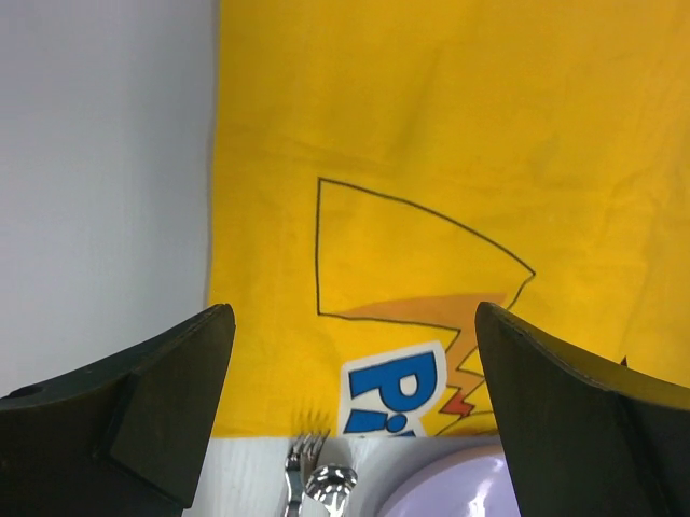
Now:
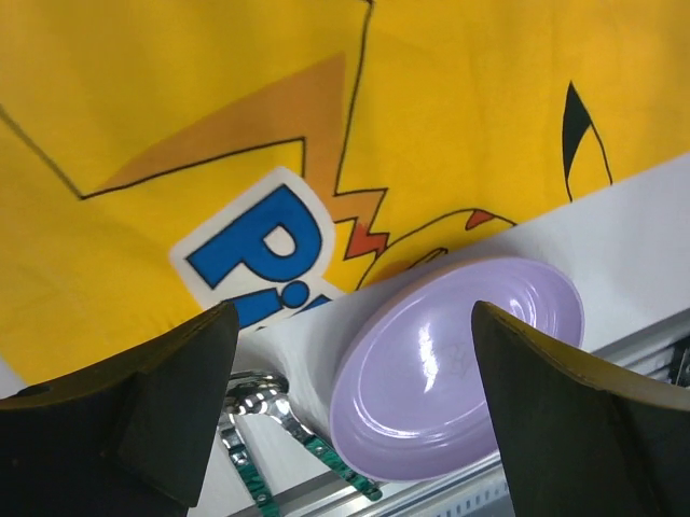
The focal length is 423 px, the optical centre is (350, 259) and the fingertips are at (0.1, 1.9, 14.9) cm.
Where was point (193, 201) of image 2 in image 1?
[377, 341]
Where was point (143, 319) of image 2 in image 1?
[299, 400]
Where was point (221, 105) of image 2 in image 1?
[427, 295]
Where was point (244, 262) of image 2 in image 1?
[379, 388]
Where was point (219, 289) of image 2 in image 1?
[355, 400]
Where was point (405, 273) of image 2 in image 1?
[472, 437]
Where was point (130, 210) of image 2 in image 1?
[340, 332]
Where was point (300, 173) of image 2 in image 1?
[445, 349]
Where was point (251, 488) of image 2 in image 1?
out of view
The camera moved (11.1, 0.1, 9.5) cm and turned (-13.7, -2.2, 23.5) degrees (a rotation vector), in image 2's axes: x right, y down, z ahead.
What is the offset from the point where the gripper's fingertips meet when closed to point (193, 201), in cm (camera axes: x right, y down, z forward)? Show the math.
Match in image 1: (377, 341)
Lens distortion: small
Corrected for the turn = (377, 341) rotated by (13.7, 2.2, -23.5) degrees = (402, 221)
Disparity in x = 402 - 193 = 209 px
Pixels from centre = 402 - 350 = 52 px
Depth = (focal length * move right - pixels from centre * move ahead) / disparity = (423 * 11.1 - 52 * 9.5) / 209 = (4695.3 - 494) / 209 = 4201.3 / 209 = 20.1 cm
Right of the camera = (x - centre x) * depth / focal length = (193 - 350) * 20.1 / 423 = -7.5 cm
Down from the camera = (y - centre y) * depth / focal length = (201 - 259) * 20.1 / 423 = -2.8 cm
From the fingertips = (right, down, depth) - fingertips = (-7.5, -2.8, 20.1) - (0.1, 1.9, 14.9) = (-7.6, -4.7, 5.2) cm
Between the fingers? no
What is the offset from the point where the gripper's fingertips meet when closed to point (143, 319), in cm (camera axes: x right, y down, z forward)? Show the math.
Match in image 1: (299, 400)
Lens distortion: small
Corrected for the turn = (299, 400) rotated by (13.7, 2.2, -23.5) degrees = (355, 301)
Disparity in x = 355 - 143 = 212 px
Pixels from centre = 355 - 350 = 5 px
Depth = (focal length * move right - pixels from centre * move ahead) / disparity = (423 * 11.1 - 5 * 9.5) / 212 = (4695.3 - 47.5) / 212 = 4647.8 / 212 = 21.9 cm
Right of the camera = (x - centre x) * depth / focal length = (143 - 350) * 21.9 / 423 = -10.7 cm
Down from the camera = (y - centre y) * depth / focal length = (319 - 259) * 21.9 / 423 = 3.1 cm
From the fingertips = (right, down, depth) - fingertips = (-10.7, 3.1, 21.9) - (0.1, 1.9, 14.9) = (-10.8, 1.2, 7.0) cm
Between the fingers? no
